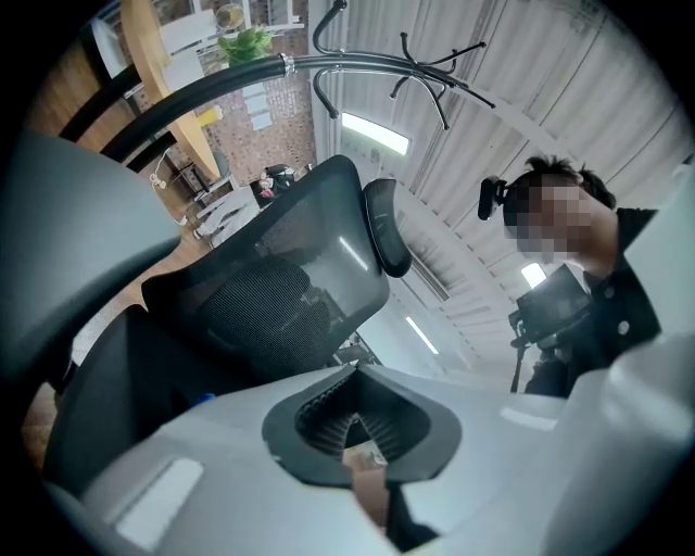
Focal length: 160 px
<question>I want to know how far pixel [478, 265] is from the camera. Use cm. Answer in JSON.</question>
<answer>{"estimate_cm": 188}</answer>
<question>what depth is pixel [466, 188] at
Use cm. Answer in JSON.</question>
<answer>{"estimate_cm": 153}</answer>
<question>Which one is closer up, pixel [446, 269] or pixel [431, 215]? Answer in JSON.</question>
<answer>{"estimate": "pixel [431, 215]"}</answer>
